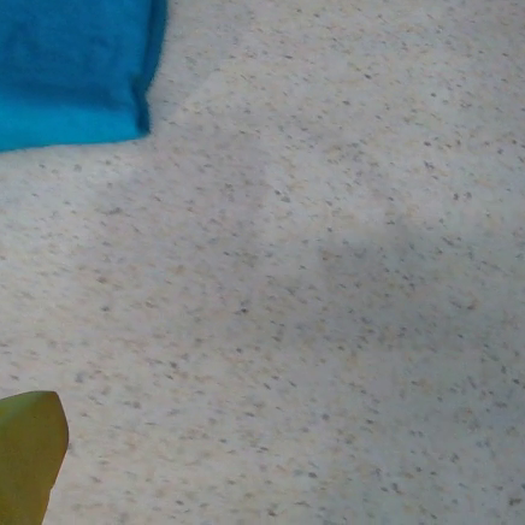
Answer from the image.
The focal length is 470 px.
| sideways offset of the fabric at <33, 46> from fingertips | Left: 17.8 centimetres |
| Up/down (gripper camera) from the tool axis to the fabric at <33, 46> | Up |
